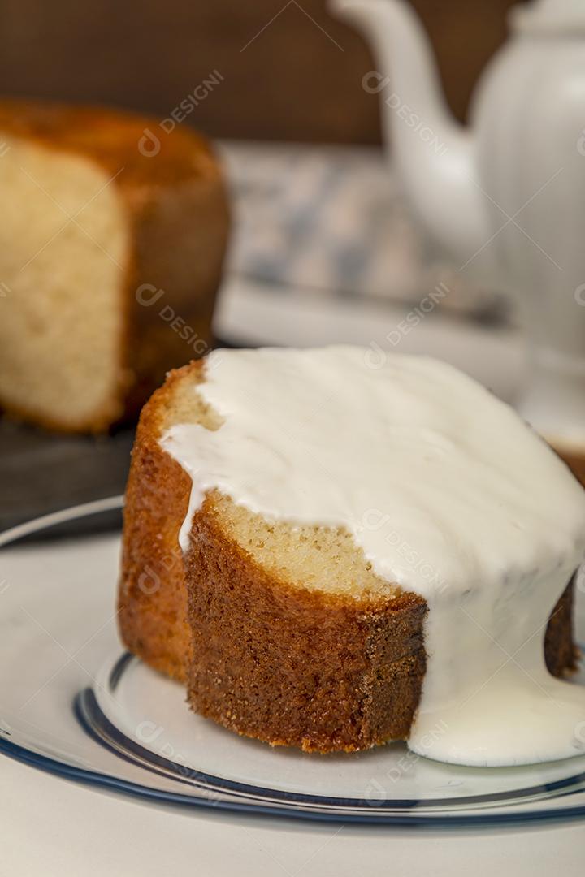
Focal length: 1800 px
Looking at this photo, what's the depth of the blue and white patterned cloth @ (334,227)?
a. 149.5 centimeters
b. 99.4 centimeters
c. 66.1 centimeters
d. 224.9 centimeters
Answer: b. 99.4 centimeters
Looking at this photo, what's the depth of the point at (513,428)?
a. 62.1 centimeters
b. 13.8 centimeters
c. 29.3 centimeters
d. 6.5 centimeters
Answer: a. 62.1 centimeters
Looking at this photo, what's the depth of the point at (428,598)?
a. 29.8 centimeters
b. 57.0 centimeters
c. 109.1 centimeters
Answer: b. 57.0 centimeters
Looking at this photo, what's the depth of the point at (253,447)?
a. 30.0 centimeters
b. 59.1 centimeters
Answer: b. 59.1 centimeters
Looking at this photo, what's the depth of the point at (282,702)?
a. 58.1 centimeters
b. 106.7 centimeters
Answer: a. 58.1 centimeters
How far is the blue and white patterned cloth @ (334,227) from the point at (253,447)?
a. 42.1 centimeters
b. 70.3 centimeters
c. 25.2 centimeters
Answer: a. 42.1 centimeters
